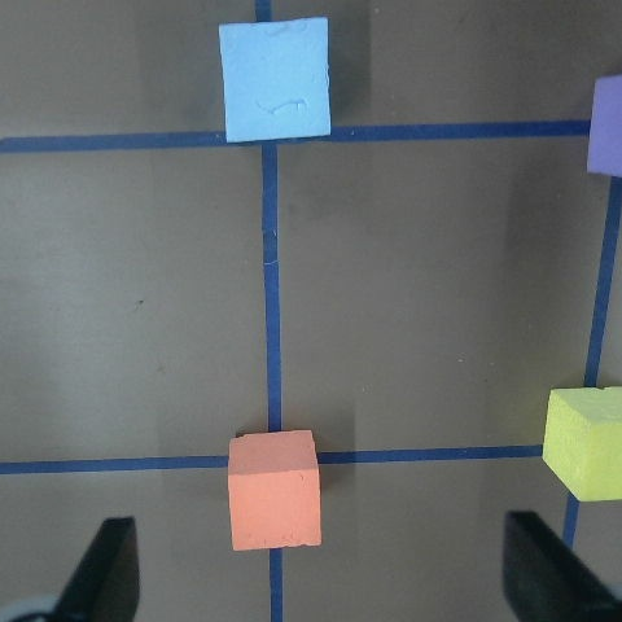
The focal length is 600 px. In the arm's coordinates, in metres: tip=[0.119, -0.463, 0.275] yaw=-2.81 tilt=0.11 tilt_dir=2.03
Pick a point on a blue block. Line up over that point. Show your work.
Blue block: pixel (276, 83)
Spot straight below the gripper: (283, 309)
Gap right in the picture ~ -0.003 m
Gap up in the picture ~ 0.142 m
Picture right, in the arm's axes = (cos(yaw), sin(yaw)) = (cos(-2.81), sin(-2.81)) = (-0.946, -0.326)
Picture up, in the arm's axes = (-sin(yaw), cos(yaw)) = (0.326, -0.946)
Move = gap right * picture right + gap up * picture up = -0.003 * (-0.946, -0.326) + 0.142 * (0.326, -0.946) = (0.049, -0.133) m
Goal = tip + move = (0.119, -0.463) + (0.049, -0.133) = (0.168, -0.596) m
Length of the move = sqrt(0.049**2 + (-0.133)**2) = 0.142 m
Already lined up (within 0.02 m)? 0.142 >= 0.02, so no
